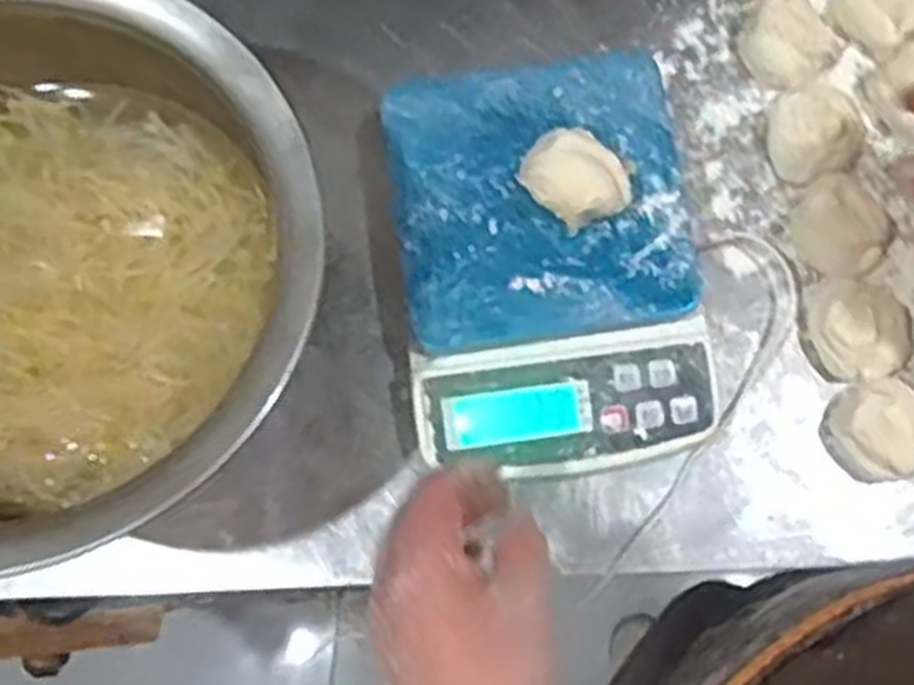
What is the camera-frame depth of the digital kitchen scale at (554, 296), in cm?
55.1
